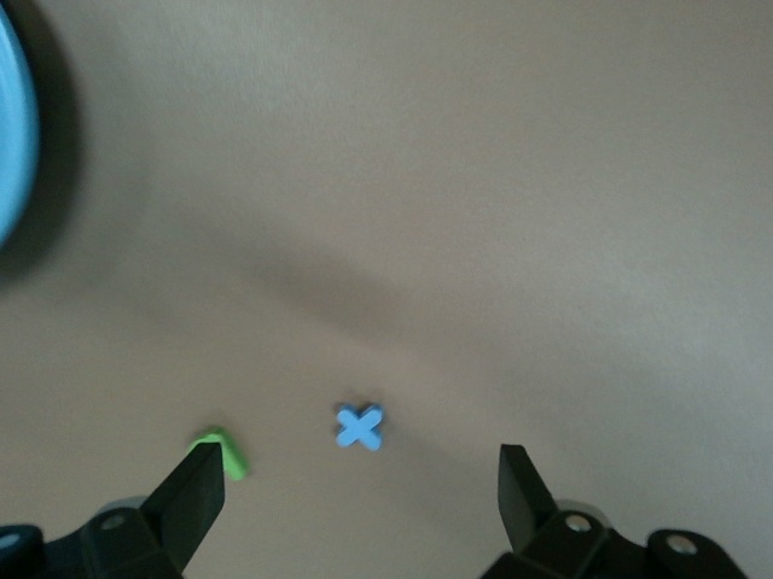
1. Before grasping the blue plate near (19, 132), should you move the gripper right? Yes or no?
no
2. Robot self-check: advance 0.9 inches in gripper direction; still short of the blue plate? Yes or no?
yes
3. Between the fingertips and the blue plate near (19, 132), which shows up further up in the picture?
the blue plate near (19, 132)
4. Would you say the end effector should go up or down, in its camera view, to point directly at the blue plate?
up
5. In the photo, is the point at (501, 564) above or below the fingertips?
below
